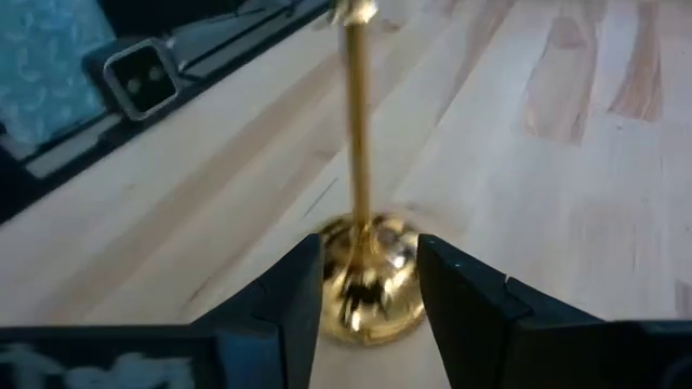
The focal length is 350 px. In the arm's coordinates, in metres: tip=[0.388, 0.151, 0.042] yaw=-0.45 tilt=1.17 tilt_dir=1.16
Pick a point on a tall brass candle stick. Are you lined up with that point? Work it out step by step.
Tall brass candle stick: pixel (373, 311)
Spot straight below the gripper: (381, 320)
Error right in the picture ≈ -0.003 m
Error up in the picture ≈ 0.003 m
Picture right, in the arm's axes = (cos(yaw), sin(yaw)) = (cos(-0.45), sin(-0.45)) = (0.900, -0.435)
Picture up, in the arm's axes = (-sin(yaw), cos(yaw)) = (0.435, 0.900)
Move = error right * picture right + error up * picture up = -0.003 * (0.900, -0.435) + 0.003 * (0.435, 0.900) = (-0.001, 0.004) m
Goal = tip + move = (0.388, 0.151) + (-0.001, 0.004) = (0.387, 0.155) m
Length of the move = sqrt((-0.001)^2 + 0.004^2) = 0.004 m
Lined up (within 0.02 m)? 0.004 < 0.02, so yes
